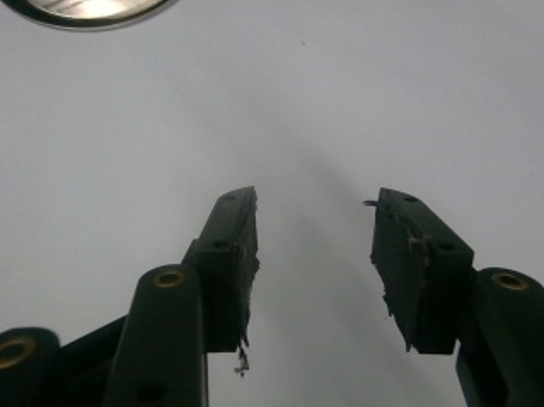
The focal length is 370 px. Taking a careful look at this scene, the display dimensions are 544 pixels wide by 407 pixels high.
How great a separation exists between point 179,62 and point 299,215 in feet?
0.408

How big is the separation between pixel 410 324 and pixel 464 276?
0.63 inches

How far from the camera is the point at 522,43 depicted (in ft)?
0.822

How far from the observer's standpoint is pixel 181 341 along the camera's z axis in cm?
5.7

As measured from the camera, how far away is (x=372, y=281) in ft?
0.629

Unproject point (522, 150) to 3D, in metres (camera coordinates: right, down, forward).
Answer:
(0.153, -0.032, 0.222)

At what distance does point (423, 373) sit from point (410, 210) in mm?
127

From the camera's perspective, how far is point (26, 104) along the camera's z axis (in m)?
0.219

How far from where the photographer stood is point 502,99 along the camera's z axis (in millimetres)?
234

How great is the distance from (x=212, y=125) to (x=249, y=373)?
5.39 inches

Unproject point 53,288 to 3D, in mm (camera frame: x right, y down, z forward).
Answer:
(-109, 43, 185)

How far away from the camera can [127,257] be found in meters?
0.191

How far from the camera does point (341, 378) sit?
176 millimetres

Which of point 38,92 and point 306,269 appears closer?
point 306,269

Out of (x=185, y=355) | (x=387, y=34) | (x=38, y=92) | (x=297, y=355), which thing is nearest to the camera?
(x=185, y=355)

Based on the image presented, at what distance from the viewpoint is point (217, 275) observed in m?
0.077

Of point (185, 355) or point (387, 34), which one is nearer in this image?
point (185, 355)

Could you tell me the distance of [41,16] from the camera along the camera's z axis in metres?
0.239

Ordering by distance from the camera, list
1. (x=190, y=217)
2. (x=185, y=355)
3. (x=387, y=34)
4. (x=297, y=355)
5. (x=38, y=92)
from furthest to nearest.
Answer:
(x=387, y=34) → (x=38, y=92) → (x=190, y=217) → (x=297, y=355) → (x=185, y=355)

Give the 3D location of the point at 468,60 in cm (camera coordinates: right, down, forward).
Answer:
(13.1, -9.6, 24.3)

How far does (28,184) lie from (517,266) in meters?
0.270

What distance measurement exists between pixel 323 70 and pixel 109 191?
148mm

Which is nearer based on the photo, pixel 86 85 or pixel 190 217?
pixel 190 217
